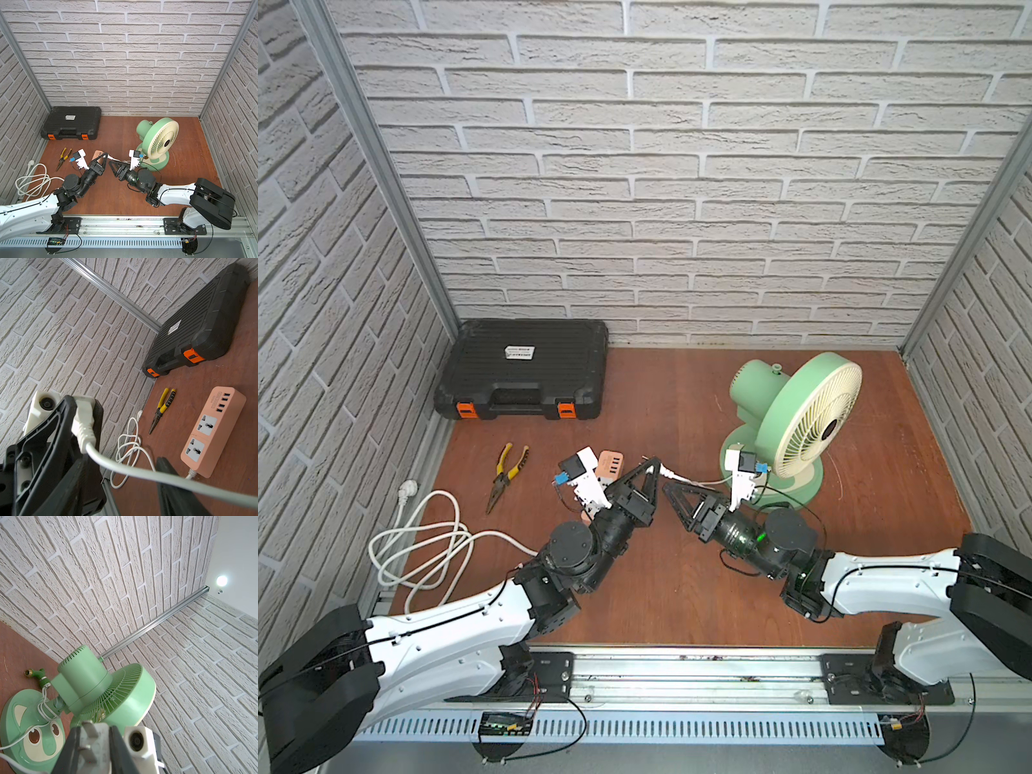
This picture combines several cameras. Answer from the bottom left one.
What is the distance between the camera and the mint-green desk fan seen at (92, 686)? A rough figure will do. 30 cm
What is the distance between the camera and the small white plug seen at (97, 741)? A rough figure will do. 8 cm
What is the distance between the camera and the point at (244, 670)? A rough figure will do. 74 cm
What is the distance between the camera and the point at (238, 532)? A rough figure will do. 72 cm
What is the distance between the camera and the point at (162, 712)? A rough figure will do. 71 cm
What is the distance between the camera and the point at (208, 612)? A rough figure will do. 92 cm
